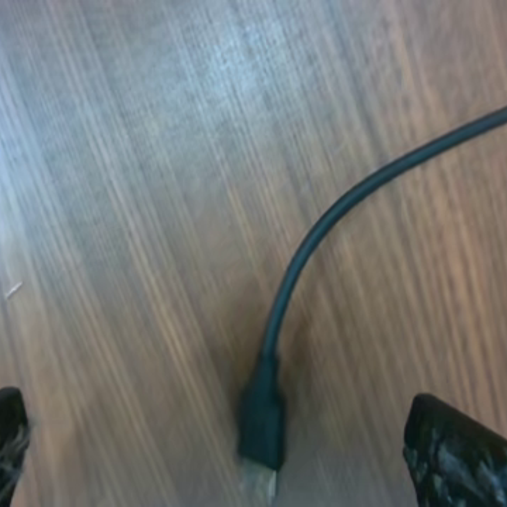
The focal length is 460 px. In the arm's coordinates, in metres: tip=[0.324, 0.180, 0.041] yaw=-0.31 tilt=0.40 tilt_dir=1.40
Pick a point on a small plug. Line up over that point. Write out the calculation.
Small plug: pixel (259, 417)
Going straight down, the gripper lands at: (229, 348)
Gap right in the image ≈ 0.010 m
Gap up in the image ≈ -0.023 m
Image right, in the arm's axes = (cos(yaw), sin(yaw)) = (cos(-0.31), sin(-0.31)) = (0.952, -0.305)
Image up, in the arm's axes = (-sin(yaw), cos(yaw)) = (0.305, 0.952)
Move = gap right · image right + gap up · image up = 0.010 · (0.952, -0.305) + (-0.023) · (0.305, 0.952) = (0.003, -0.025) m
Goal = tip + move = (0.324, 0.180) + (0.003, -0.025) = (0.327, 0.155) m
Length of the move = √(0.003² + (-0.025)²) = 0.025 m
Lined up to begin with (within 0.02 m)? 0.025 ≥ 0.02, so no
